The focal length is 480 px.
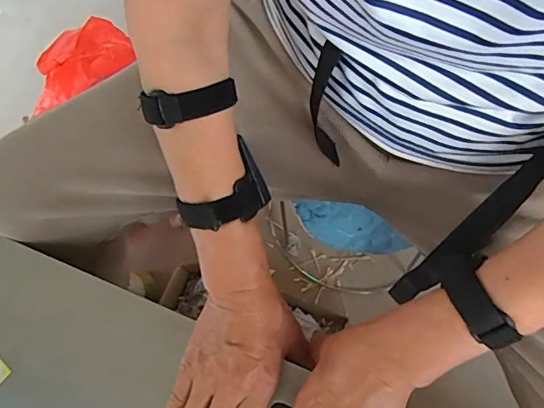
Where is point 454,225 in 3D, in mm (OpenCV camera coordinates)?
(156, 17, 409)

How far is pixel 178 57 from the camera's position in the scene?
0.322 meters

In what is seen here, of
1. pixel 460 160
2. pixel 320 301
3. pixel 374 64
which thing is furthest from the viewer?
pixel 320 301

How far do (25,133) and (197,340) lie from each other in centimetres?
26.0

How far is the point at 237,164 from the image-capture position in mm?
380

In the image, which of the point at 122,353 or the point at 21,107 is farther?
the point at 21,107

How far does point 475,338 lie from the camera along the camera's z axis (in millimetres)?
321

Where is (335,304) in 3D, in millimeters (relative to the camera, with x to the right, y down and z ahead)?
(117, 184, 900)

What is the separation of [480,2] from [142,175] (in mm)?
334

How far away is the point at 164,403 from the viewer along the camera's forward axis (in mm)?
433

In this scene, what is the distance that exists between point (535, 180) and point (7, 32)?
4.325ft

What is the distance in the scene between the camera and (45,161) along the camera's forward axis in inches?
18.12

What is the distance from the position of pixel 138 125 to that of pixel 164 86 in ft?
0.454

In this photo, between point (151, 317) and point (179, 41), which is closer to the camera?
point (179, 41)

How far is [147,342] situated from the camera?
0.449m

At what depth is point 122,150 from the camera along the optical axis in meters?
0.459

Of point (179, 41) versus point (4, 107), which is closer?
point (179, 41)

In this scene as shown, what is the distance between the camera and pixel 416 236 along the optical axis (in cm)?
43.1

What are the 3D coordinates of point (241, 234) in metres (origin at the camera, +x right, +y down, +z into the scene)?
(-0.024, 0.024, 0.390)

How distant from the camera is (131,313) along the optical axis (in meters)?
0.457

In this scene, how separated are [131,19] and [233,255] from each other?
19.0 centimetres

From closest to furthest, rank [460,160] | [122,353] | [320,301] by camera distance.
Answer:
[460,160] < [122,353] < [320,301]

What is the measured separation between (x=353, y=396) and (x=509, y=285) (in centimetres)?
14.3
